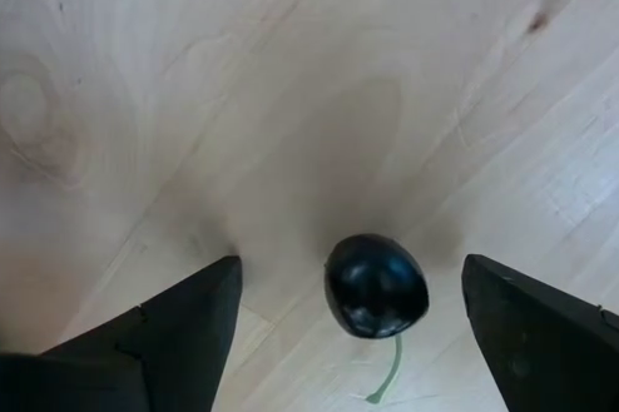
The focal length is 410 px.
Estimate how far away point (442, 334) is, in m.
0.12
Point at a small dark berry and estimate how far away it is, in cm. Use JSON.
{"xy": [375, 287], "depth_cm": 9.6}
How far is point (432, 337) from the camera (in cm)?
12.4
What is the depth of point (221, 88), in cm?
9.3
